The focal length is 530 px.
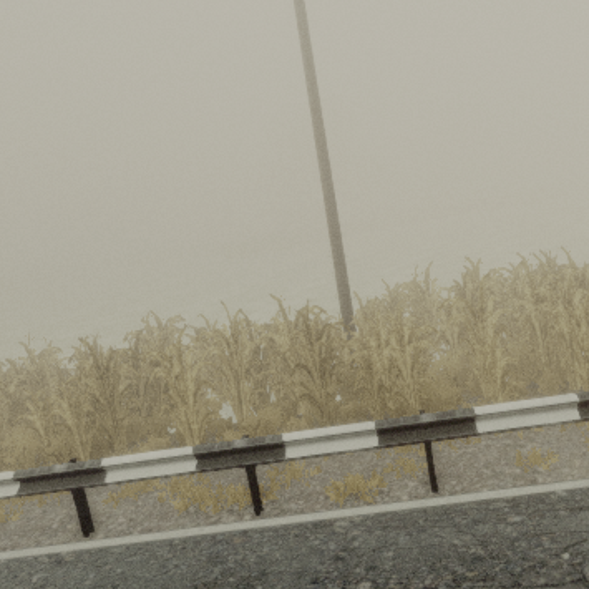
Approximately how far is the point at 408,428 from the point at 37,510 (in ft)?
17.1

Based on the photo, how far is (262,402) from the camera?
9923 mm

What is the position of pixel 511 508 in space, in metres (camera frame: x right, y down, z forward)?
(2.09, 2.04, 4.95)

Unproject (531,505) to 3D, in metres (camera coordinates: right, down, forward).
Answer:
(2.28, 2.01, 4.93)

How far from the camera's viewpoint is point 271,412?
783cm

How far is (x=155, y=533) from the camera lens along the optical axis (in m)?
5.97

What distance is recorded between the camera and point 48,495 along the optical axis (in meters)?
7.87

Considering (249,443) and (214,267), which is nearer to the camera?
(249,443)

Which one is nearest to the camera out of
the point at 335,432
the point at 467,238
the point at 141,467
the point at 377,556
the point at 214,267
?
the point at 377,556

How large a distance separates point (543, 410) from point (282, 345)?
13.8ft

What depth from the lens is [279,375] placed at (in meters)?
9.79

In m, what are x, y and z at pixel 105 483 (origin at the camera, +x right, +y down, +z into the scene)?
(-2.02, 2.05, 6.04)

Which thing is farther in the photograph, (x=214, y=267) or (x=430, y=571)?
(x=214, y=267)

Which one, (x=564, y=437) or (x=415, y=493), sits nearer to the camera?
(x=415, y=493)

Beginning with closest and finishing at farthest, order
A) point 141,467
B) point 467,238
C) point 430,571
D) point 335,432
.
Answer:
point 430,571
point 335,432
point 141,467
point 467,238

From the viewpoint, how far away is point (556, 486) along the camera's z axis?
16.9ft

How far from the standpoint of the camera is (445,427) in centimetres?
544
